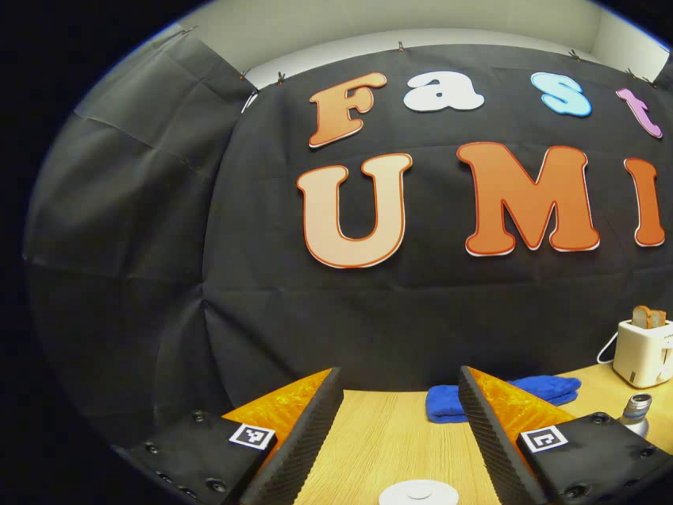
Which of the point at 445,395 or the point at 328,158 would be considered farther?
the point at 328,158

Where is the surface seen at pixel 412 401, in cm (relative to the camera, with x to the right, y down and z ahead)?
(16.7, 42.6, 51.6)

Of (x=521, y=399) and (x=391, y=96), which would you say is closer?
(x=521, y=399)

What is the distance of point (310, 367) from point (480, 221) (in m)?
0.639

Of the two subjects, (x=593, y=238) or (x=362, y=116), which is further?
(x=362, y=116)

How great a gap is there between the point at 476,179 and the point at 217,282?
0.801 metres

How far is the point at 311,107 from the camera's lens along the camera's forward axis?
0.784 metres

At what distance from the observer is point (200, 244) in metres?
0.734

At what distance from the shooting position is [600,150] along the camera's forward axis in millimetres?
377

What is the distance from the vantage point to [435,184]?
1.892 ft

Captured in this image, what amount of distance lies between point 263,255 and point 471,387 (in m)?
0.696

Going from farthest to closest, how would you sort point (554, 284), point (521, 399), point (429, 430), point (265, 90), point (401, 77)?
point (265, 90)
point (401, 77)
point (554, 284)
point (429, 430)
point (521, 399)

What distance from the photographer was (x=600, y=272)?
373mm

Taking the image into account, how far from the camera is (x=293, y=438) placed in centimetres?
7.4

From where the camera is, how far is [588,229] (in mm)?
394

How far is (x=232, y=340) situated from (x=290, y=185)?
56.1cm

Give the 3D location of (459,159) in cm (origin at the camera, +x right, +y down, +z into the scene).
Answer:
(29.9, -27.8, 55.2)

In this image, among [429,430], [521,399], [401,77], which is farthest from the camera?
[401,77]

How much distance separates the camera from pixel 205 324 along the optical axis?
69.7 cm

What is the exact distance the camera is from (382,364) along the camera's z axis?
600 millimetres

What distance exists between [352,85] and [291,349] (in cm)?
100.6

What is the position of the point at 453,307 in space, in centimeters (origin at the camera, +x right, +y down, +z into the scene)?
(27.3, 15.0, 54.2)

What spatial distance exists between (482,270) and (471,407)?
1.652 ft
